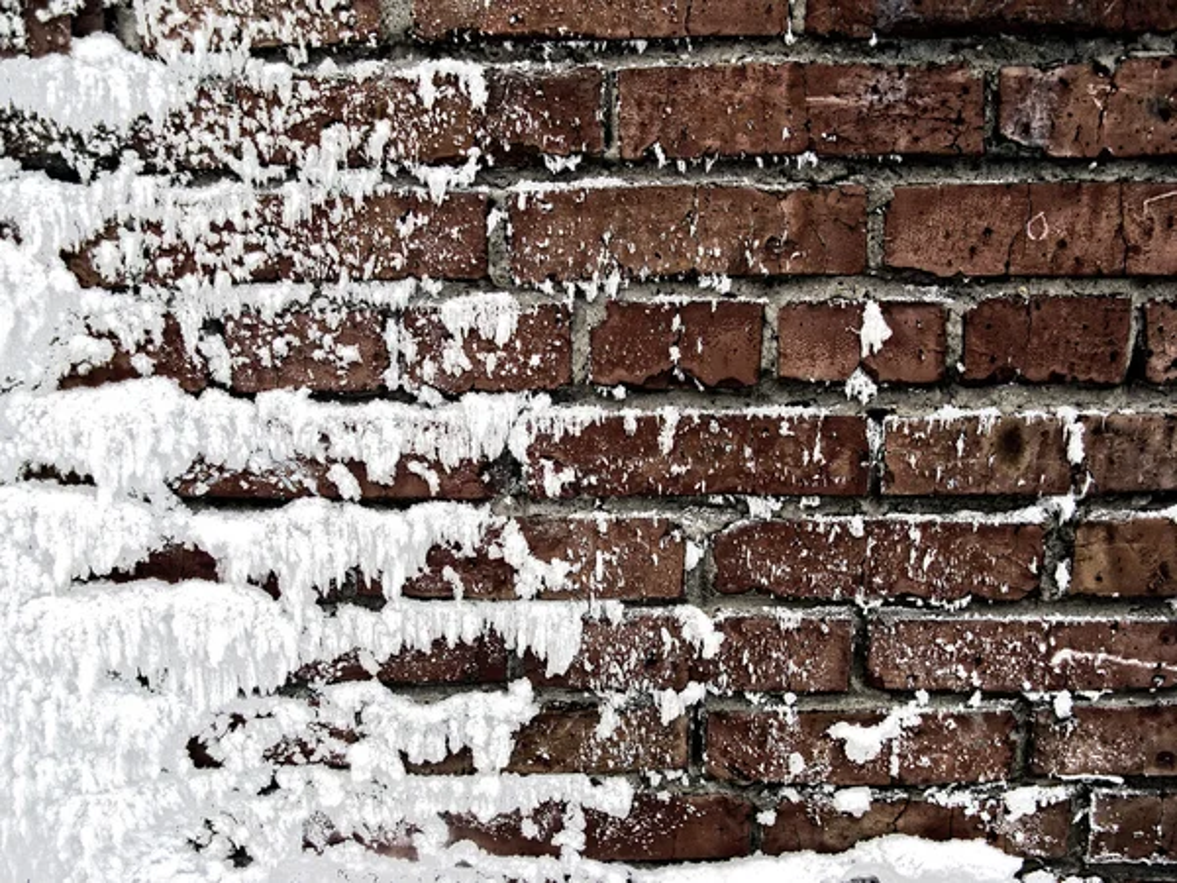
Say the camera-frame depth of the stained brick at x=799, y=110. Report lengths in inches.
The camera is 23.8 in from the stained brick at x=799, y=110.
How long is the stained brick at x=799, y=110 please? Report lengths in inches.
8.0 in end to end.
